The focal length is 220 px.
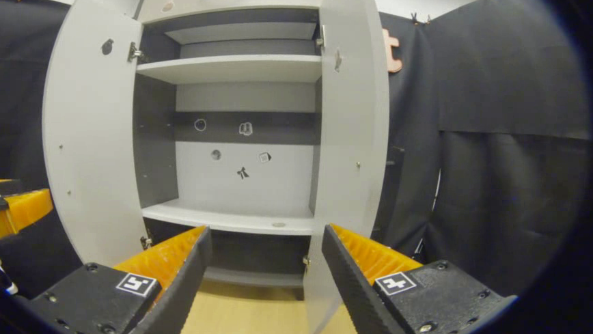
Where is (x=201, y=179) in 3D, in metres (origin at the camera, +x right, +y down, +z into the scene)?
(-0.354, 0.062, 0.770)

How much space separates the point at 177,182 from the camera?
75.9 centimetres

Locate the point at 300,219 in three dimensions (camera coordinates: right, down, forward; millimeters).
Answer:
(17, 184, 657)

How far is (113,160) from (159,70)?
0.280 m

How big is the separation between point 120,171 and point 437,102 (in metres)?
1.365

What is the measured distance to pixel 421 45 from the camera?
0.896 meters

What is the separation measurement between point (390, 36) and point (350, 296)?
1.259 meters

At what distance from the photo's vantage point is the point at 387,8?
0.876m

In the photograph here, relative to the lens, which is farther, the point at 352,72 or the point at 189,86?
the point at 189,86

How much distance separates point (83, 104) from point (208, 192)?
1.950ft

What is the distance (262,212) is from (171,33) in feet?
2.405

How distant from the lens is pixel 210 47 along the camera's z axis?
1.996 ft

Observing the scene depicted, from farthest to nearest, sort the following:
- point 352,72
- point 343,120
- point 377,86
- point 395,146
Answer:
point 395,146
point 343,120
point 352,72
point 377,86

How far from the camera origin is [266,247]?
0.762 meters

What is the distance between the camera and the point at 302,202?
0.823 m

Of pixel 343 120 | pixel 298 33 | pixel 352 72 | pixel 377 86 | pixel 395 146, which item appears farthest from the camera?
pixel 395 146

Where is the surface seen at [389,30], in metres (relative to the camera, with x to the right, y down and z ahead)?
(0.542, -0.801, 0.889)

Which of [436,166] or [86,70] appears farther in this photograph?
[436,166]

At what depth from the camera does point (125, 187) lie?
0.421 metres

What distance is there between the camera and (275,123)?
739 millimetres

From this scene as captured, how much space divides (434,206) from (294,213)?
2.759 ft

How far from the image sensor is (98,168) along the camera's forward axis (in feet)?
1.043

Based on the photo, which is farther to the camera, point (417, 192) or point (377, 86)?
point (417, 192)
